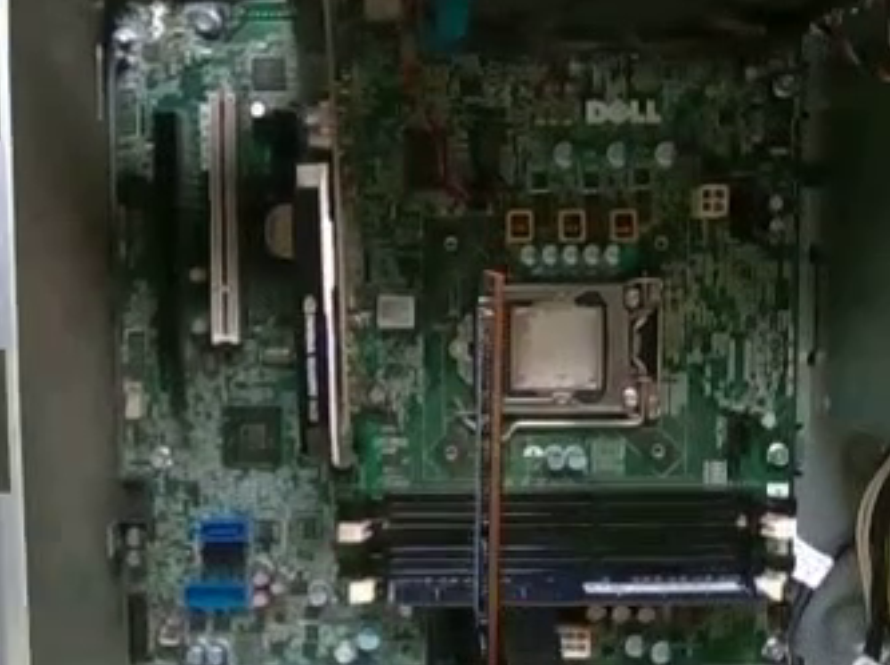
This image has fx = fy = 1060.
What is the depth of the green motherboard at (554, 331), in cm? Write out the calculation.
Actual span ≈ 24.4 cm
Endpoints: (118, 331), (795, 331)
Span in pixels = 795 - 118 = 677 px
Depth = focal length * actual span / span in pixels = 1060 * 24.4 / 677 = 38.2 cm
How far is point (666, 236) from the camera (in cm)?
37.8
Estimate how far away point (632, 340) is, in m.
0.378
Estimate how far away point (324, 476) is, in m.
0.386
